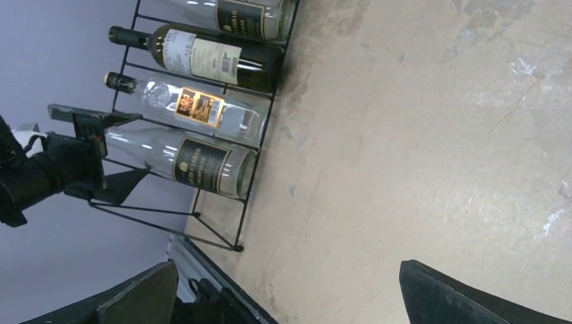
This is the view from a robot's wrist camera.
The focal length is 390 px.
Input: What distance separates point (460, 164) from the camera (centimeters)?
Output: 36.2 cm
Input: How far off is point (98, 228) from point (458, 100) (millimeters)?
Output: 729 mm
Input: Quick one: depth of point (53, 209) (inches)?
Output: 29.7 in
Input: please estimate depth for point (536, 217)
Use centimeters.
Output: 30.0 cm
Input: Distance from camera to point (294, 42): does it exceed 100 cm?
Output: no
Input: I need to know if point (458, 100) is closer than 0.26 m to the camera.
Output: no
